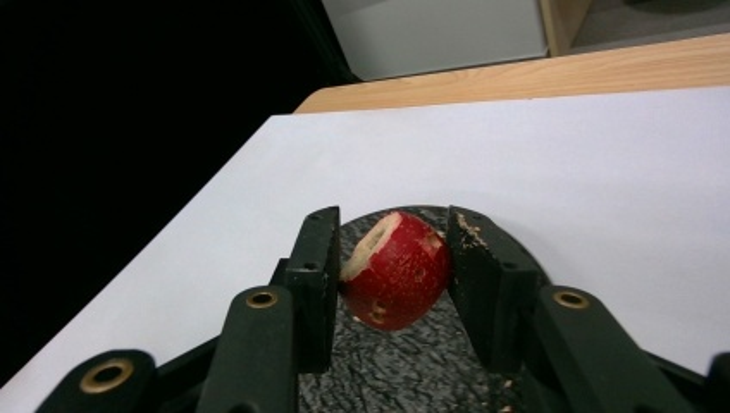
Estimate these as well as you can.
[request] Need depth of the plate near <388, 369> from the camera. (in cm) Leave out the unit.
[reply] 20.9
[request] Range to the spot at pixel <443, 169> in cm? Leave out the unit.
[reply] 31.4
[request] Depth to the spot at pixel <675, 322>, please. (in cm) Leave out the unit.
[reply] 16.7
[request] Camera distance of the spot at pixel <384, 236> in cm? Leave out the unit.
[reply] 9.3
